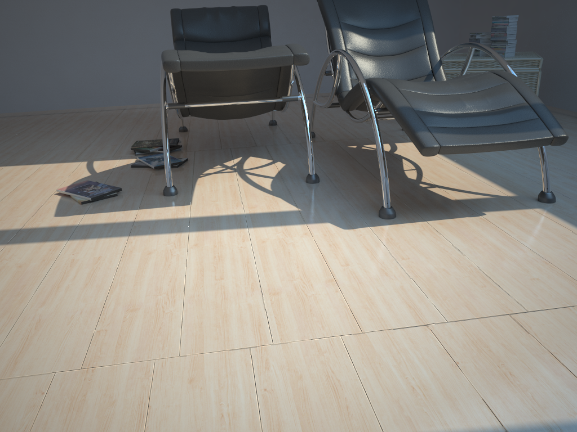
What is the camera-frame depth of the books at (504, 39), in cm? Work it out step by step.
Edges: (508, 15), (505, 58)
Actual size parallel to the image plane ≈ 32.5 cm
Size in pixels = sqrt((508 - 505)^2 + (58 - 15)^2) = 43 px
Focal length ≈ 500 px
Distance from the camera = focal length * actual size / size in pixels = 500 * 32.5 / 43 = 377.9 cm
